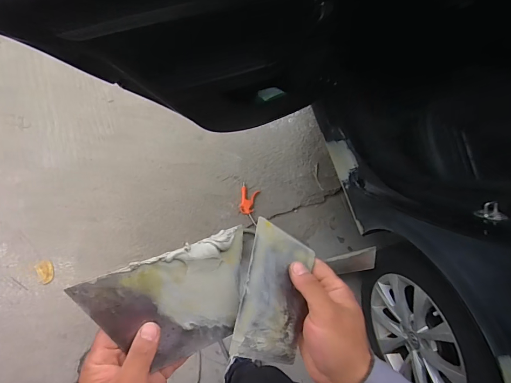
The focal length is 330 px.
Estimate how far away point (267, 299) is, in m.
0.349
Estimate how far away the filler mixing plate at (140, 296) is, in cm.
33.2
